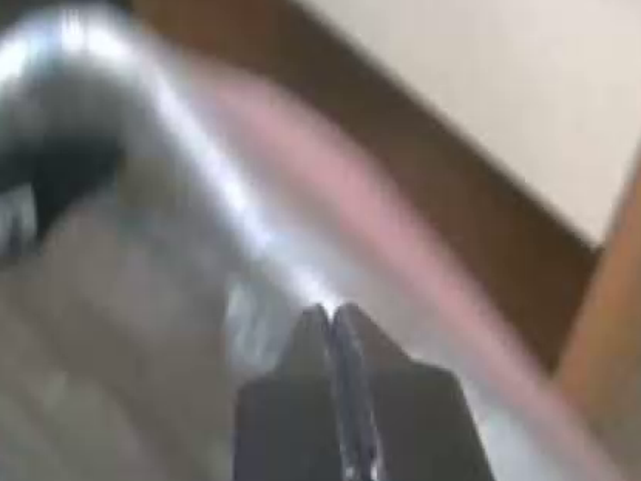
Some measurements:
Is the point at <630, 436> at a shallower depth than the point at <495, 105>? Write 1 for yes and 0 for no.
0

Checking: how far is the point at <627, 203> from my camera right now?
Estimated at 34.3cm.

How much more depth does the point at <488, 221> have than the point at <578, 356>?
Looks like 24.6cm.

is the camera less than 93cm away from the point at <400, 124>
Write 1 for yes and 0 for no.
1

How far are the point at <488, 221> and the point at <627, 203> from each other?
I get 30.8cm.

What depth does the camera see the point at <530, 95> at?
36.0cm.

